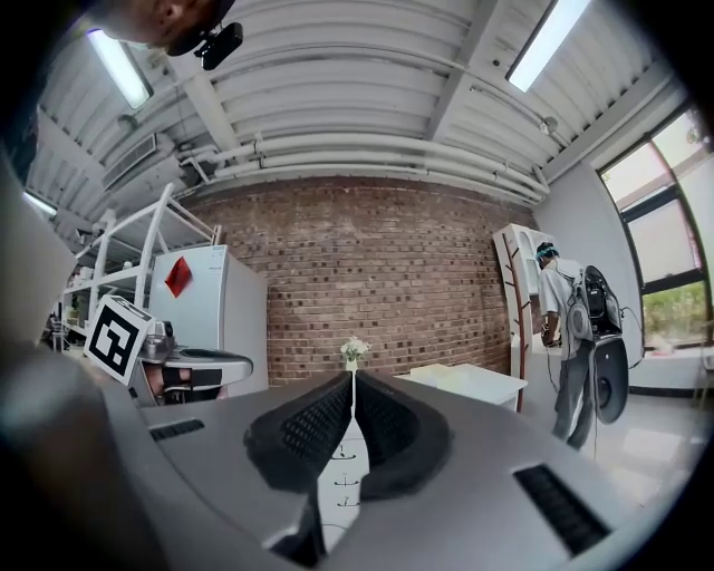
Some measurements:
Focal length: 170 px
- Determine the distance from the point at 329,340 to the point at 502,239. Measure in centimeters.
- Just about 182.6 cm.
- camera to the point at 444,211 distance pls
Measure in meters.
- 1.478 m or so.
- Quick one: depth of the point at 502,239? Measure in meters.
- I'd estimate 1.298 m.
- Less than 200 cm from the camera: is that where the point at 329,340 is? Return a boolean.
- true
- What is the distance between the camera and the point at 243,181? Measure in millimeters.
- Its depth is about 1370 mm.
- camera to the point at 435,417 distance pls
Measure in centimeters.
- It's roughly 4.9 cm from the lens.
